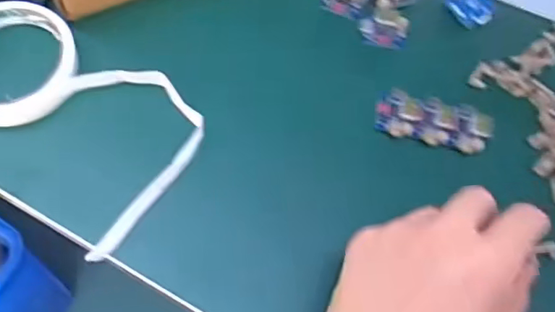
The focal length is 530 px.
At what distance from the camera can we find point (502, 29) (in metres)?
0.39

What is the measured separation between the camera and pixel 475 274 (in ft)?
0.84

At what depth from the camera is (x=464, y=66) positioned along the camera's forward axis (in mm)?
384

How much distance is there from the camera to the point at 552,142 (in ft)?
1.19

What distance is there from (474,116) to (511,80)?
0.04m

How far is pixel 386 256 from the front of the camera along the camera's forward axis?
0.27 meters

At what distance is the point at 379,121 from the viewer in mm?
361

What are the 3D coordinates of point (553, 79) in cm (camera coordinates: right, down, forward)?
(28.3, -8.1, 61.8)

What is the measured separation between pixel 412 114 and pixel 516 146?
0.07 meters

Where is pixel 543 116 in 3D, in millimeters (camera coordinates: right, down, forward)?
(165, -25, 375)

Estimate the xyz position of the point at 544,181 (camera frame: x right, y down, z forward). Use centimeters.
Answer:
(15.8, 1.5, 35.7)

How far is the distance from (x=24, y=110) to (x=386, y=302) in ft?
0.83

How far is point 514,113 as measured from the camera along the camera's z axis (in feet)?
1.21

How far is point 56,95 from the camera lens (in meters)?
0.34

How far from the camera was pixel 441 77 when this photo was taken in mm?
383

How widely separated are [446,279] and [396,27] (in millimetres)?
194
